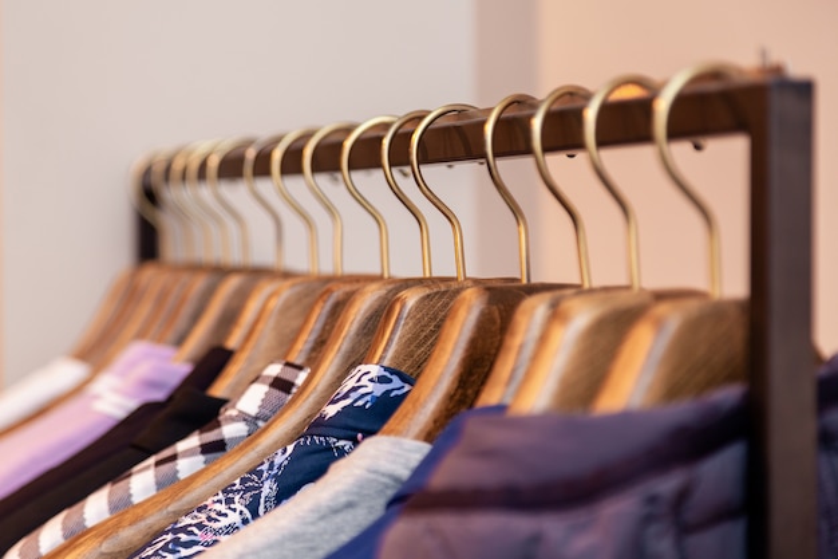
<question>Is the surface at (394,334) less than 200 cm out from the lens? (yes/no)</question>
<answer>Yes.</answer>
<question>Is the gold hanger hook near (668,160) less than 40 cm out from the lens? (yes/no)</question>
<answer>No.</answer>
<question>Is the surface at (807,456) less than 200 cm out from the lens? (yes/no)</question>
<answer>Yes.</answer>
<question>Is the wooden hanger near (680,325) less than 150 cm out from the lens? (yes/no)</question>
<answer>Yes.</answer>
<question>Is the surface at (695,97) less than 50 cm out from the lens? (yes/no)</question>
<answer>No.</answer>
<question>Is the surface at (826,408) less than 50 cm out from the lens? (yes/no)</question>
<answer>No.</answer>
